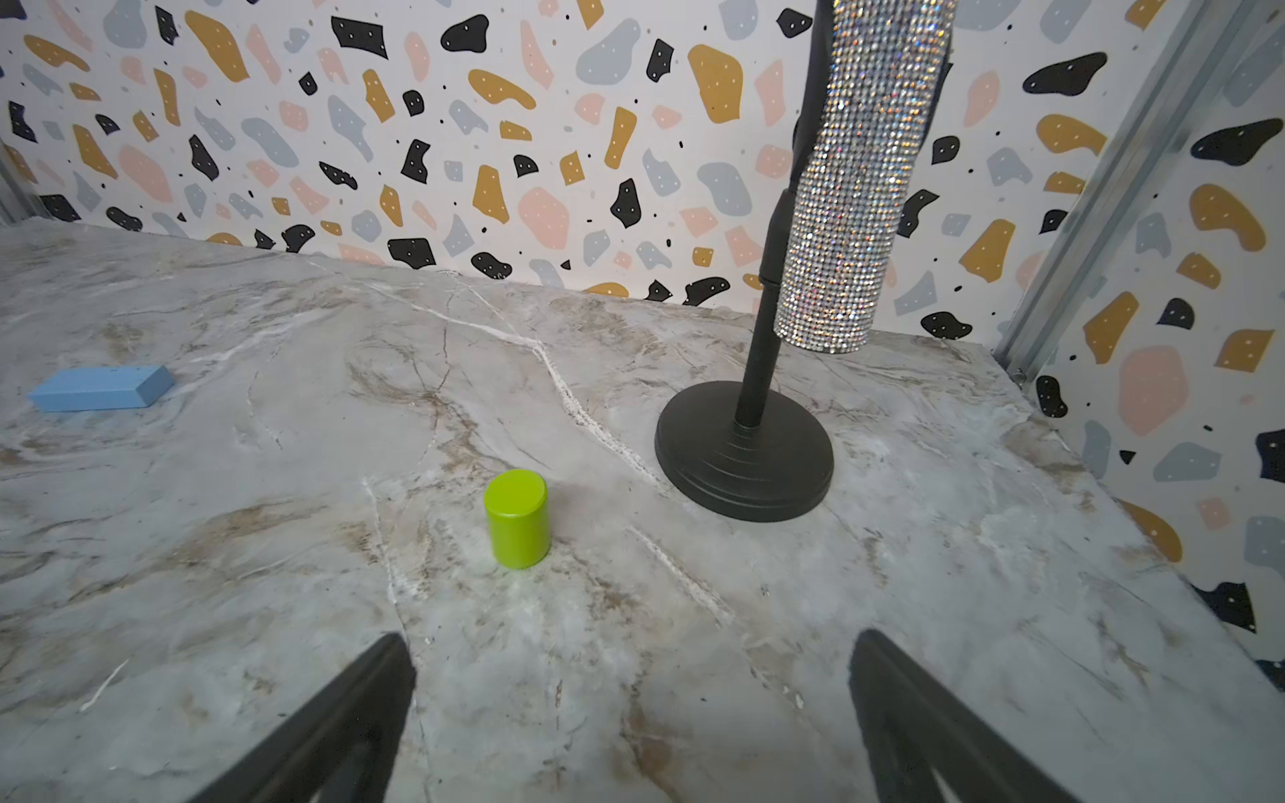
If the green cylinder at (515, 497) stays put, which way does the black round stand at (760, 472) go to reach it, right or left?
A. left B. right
A
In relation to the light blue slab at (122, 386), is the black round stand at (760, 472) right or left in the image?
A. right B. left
A
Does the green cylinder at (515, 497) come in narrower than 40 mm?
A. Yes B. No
A
